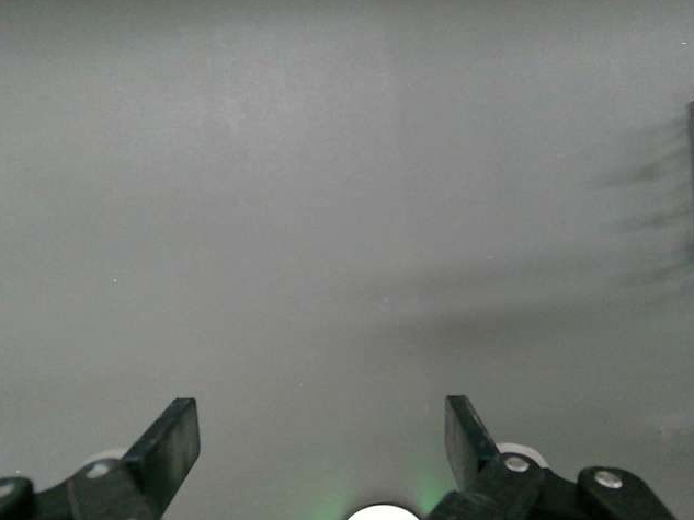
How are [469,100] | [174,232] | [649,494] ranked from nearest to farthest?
1. [649,494]
2. [469,100]
3. [174,232]

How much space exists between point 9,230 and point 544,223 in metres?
0.752

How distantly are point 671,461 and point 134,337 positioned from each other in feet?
2.780

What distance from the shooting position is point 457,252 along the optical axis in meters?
0.593

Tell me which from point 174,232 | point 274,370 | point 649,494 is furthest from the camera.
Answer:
point 274,370

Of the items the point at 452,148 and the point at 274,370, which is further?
the point at 274,370

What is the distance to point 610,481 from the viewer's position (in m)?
0.093

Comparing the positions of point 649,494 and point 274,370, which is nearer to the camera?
point 649,494

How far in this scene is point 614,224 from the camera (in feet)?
1.903

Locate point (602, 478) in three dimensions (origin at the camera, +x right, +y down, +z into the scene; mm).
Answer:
(58, 50, 95)

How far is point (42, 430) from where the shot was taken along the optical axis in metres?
0.667

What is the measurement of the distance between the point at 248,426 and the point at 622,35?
0.748 metres

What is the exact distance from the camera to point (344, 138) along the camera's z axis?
565mm

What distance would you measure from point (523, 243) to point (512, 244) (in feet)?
0.050

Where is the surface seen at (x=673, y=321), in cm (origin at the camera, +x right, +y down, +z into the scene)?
(47.4, 8.9, 60.6)

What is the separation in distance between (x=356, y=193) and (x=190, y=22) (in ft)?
0.993

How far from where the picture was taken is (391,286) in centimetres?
60.5

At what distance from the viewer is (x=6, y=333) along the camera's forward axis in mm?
634

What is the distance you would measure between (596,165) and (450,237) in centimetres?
21.6

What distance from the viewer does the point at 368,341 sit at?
0.624m

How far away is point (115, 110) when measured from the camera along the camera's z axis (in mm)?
564

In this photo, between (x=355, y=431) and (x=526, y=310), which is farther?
(x=355, y=431)

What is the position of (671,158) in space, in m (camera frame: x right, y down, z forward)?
(0.433, -0.136, 0.560)
